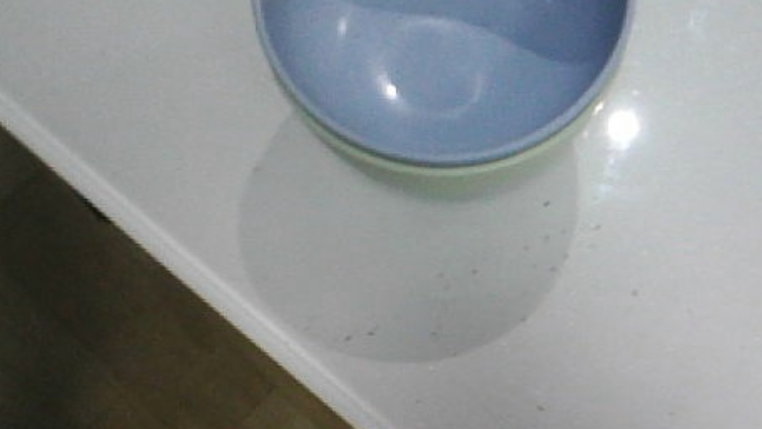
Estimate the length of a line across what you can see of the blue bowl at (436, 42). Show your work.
Physical span ≈ 12.5 cm
Edges: (263, 42), (622, 42)
Span in the image = 622 - 263 = 359 px
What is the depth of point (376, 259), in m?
0.335
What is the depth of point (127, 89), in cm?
35.9
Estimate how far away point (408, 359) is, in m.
0.321
